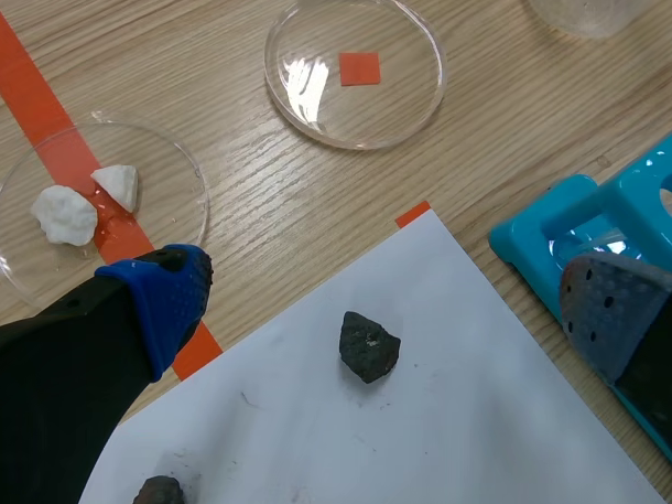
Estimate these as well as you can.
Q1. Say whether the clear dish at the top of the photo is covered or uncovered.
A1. It looks uncovered.

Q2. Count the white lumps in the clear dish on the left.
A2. Two

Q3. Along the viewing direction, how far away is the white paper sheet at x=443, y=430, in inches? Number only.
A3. 7.1

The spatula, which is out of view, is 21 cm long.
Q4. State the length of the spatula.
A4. 21 cm

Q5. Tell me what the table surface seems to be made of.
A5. It seems to be made of wood or a wood-look laminate.

